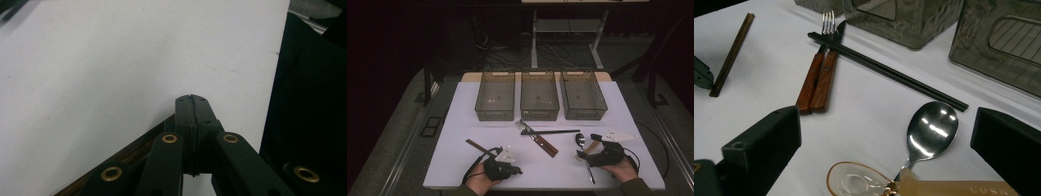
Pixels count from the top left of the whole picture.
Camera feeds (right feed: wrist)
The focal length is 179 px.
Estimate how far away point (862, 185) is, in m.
0.130
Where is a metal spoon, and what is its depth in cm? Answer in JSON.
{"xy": [933, 129], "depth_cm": 14.1}
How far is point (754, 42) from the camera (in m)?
0.304
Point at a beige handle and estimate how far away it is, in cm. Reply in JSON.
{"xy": [948, 188], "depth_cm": 11.1}
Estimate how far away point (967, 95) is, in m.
0.173
